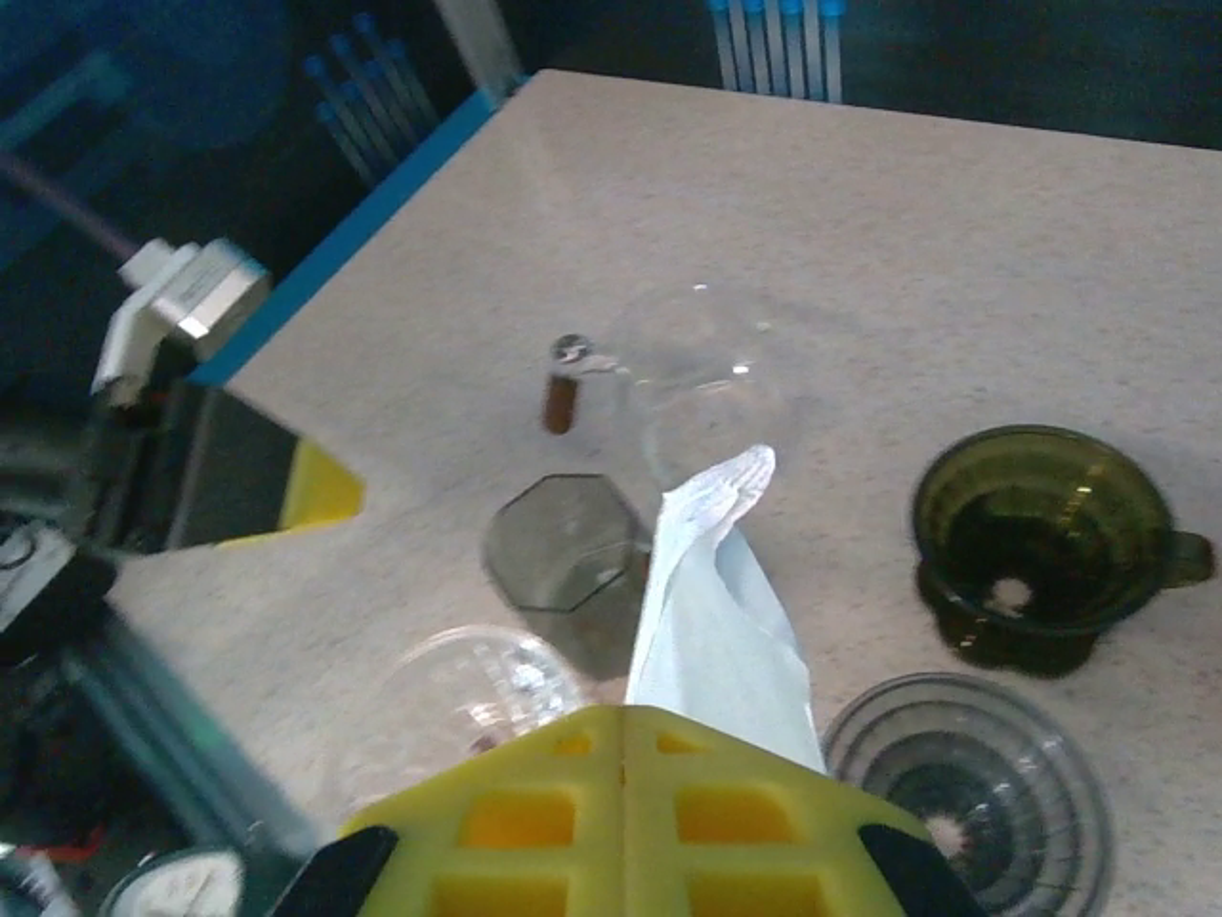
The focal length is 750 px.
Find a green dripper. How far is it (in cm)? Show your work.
Location: (1041, 535)
Opposite edges: (934, 610), (1140, 472)
Apparent span = sqrt((1140 - 934)^2 + (610 - 472)^2) = 248 px
True span ≈ 11.9 cm
Depth = focal length * true span / apparent span = 750 * 11.9 / 248 = 36.0 cm
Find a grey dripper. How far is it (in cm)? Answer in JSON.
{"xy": [972, 774], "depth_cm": 32.5}
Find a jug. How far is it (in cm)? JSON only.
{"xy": [697, 373], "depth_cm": 54.6}
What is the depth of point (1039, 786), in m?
0.29
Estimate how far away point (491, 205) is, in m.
0.74
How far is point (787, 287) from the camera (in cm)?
56.6
